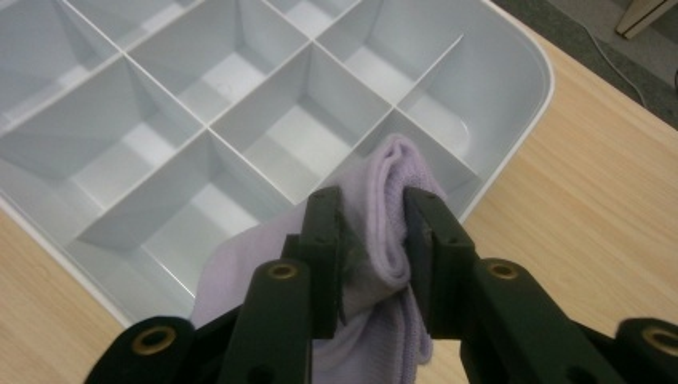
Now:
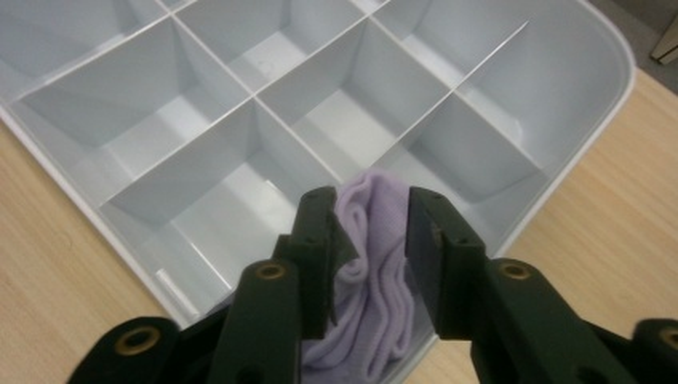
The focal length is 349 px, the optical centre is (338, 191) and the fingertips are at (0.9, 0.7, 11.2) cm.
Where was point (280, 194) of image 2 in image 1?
[244, 211]
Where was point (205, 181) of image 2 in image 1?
[174, 204]
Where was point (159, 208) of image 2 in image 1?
[129, 235]
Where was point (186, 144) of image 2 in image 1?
[154, 171]
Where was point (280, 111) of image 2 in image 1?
[235, 136]
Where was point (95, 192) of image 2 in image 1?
[64, 227]
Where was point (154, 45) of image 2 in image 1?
[112, 79]
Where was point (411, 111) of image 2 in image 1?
[362, 124]
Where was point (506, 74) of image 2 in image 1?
[450, 81]
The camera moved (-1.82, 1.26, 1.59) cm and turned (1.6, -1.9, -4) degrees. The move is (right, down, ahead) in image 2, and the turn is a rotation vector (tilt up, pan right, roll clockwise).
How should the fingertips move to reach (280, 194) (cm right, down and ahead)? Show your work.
Same point in image 1: (244, 211)
Lens distortion: small
Corrected for the turn = (244, 211) rotated by (-1.6, 1.9, 4) degrees = (255, 214)
Shift in x = 255 - 280 = -25 px
Pixels from centre = 255 - 338 = -83 px
Depth = (focal length * move right - pixels from centre * move ahead) / shift = (349 * (-1.82) - (-83) * 1.59) / (-25) = (-635.18 - (-131.97)) / (-25) = -503.21 / (-25) = 20.1 cm
Right of the camera = (x - centre x) * depth / focal length = (280 - 338) * 20.1 / 349 = -3.3 cm
Down from the camera = (y - centre y) * depth / focal length = (194 - 191) * 20.1 / 349 = 0.2 cm
Offset = (right, down, depth) - fingertips = (-3.3, 0.2, 20.1) - (0.9, 0.7, 11.2) = (-4.2, -0.5, 8.9) cm
Between the fingers? no
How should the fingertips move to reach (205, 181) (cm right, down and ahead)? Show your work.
Same point in image 1: (174, 204)
Lens distortion: small
Corrected for the turn = (174, 204) rotated by (-1.6, 1.9, 4) degrees = (187, 203)
Shift in y = 203 - 181 = 22 px
Pixels from centre = 203 - 191 = 12 px
Depth = (focal length * move down - pixels from centre * move ahead) / shift = (349 * 1.26 - 12 * 1.59) / 22 = (439.74 - 19.08) / 22 = 420.66 / 22 = 19.1 cm
Right of the camera = (x - centre x) * depth / focal length = (205 - 338) * 19.1 / 349 = -7.3 cm
Down from the camera = (y - centre y) * depth / focal length = (181 - 191) * 19.1 / 349 = -0.5 cm
Offset = (right, down, depth) - fingertips = (-7.3, -0.5, 19.1) - (0.9, 0.7, 11.2) = (-8.2, -1.2, 7.9) cm
Between the fingers? no
